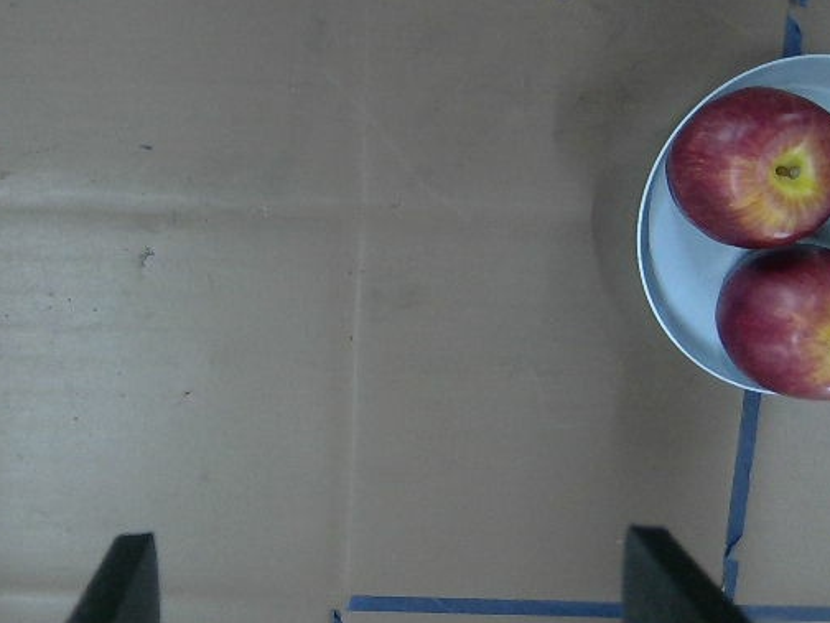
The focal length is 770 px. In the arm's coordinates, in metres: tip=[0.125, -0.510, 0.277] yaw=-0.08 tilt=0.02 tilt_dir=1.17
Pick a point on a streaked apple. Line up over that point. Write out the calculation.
Streaked apple: pixel (760, 165)
Where the gripper would land: (351, 333)
Error right in the image ≈ 0.191 m
Error up in the image ≈ 0.087 m
Image right, in the arm's axes = (cos(yaw), sin(yaw)) = (cos(-0.08), sin(-0.08)) = (0.997, -0.080)
Image up, in the arm's axes = (-sin(yaw), cos(yaw)) = (0.080, 0.997)
Move = error right × image right + error up × image up = 0.191 × (0.997, -0.080) + 0.087 × (0.080, 0.997) = (0.197, 0.071) m
New position = tip + move = (0.125, -0.510) + (0.197, 0.071) = (0.322, -0.439) m
Length of the move = √(0.197² + 0.071²) = 0.209 m
Lined up to begin with (within 0.02 m)? 0.209 ≥ 0.02, so no
